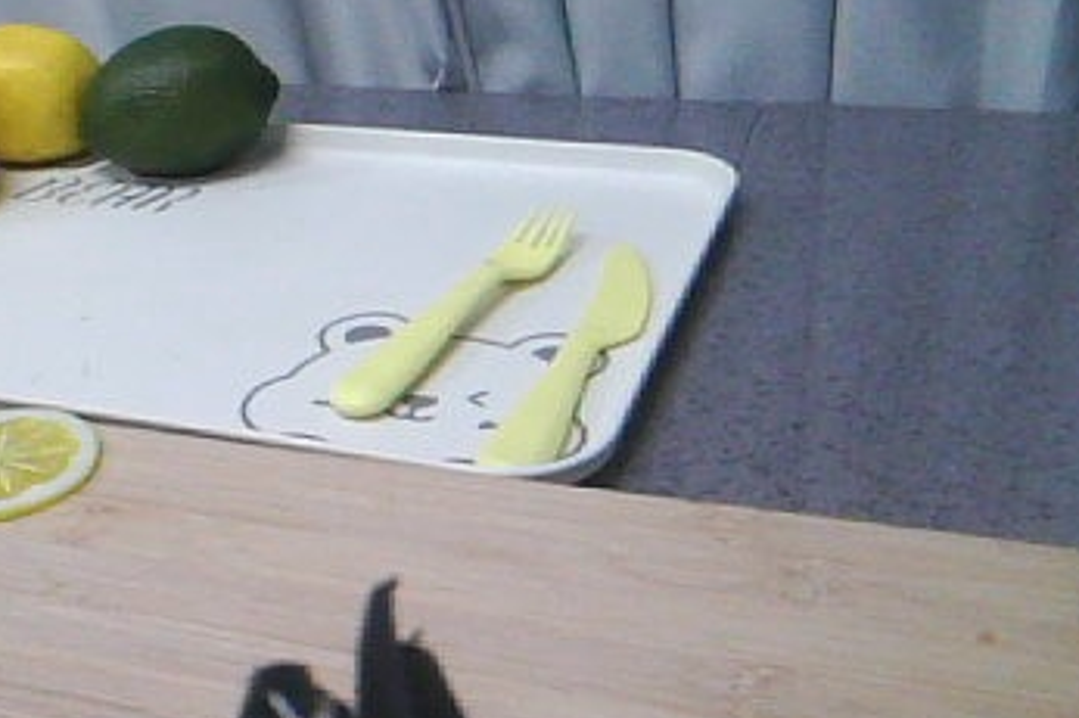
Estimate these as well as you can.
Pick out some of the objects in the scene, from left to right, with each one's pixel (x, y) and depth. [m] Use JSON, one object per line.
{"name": "yellow knife", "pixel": [536, 433], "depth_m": 0.468}
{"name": "yellow fork", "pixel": [536, 247], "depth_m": 0.584}

